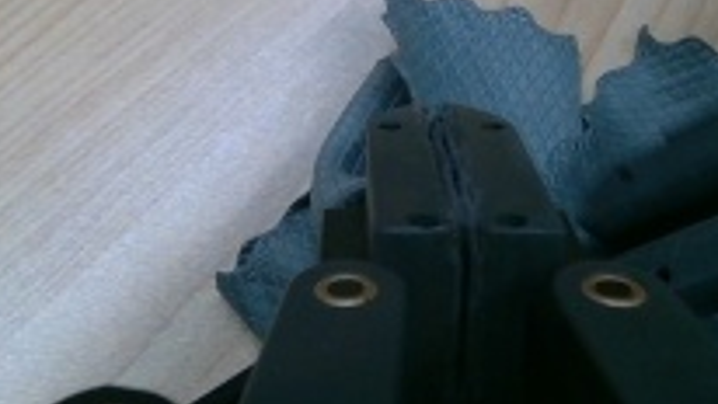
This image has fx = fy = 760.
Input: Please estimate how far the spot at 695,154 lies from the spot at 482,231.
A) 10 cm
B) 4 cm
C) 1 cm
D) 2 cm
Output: B
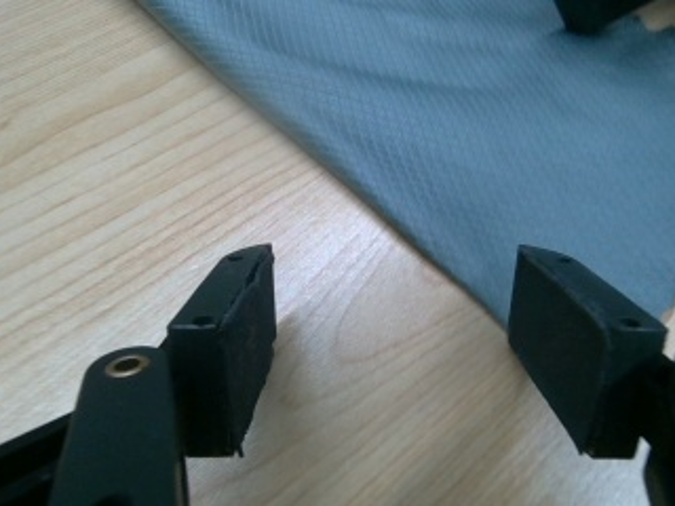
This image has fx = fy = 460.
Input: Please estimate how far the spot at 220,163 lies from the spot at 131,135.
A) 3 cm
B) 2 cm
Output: A
